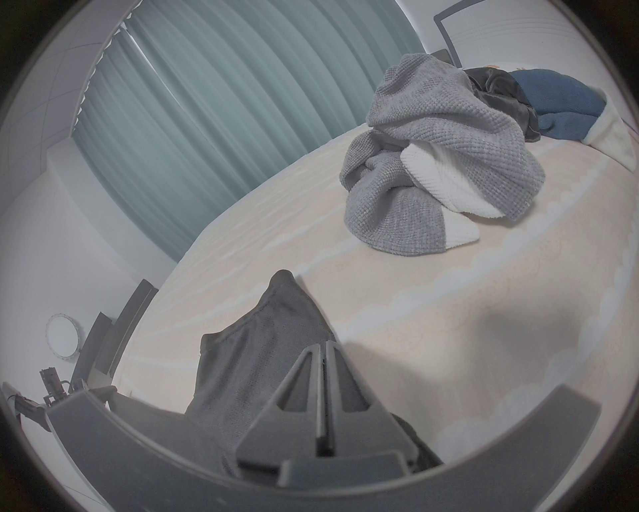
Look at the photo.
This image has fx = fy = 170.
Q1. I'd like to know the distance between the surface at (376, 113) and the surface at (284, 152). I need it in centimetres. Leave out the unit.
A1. 121.7

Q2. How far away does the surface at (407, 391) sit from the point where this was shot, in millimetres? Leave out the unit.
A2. 64

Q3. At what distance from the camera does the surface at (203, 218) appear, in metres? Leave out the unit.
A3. 1.570

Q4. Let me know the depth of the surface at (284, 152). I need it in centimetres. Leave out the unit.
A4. 115.1

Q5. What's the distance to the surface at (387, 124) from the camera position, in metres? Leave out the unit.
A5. 0.145

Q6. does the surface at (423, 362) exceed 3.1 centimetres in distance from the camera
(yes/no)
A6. Yes

